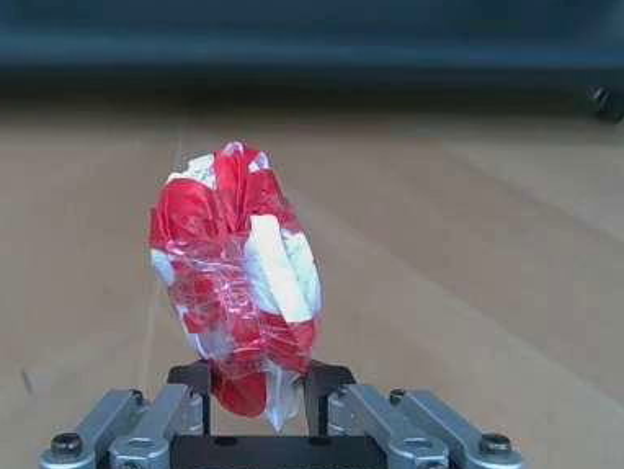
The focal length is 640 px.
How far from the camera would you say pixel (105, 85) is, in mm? About 552 mm
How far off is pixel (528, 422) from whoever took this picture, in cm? About 35.0 cm
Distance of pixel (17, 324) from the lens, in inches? About 13.9 in
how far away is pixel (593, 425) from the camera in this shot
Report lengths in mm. About 354 mm
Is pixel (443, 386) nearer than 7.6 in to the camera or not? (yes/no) No
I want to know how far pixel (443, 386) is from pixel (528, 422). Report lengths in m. About 0.045 m
